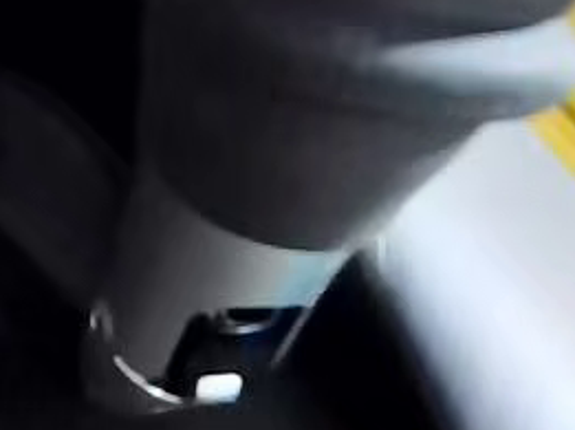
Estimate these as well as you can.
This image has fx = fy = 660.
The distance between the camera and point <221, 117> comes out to 6.2 cm.
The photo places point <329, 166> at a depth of 6.4 cm.
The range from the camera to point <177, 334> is 8.3 cm.
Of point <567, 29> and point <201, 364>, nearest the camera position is point <567, 29>.
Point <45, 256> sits 13.7 cm from the camera.
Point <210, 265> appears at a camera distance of 7.5 cm.
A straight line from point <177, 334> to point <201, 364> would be 0.6 cm long.
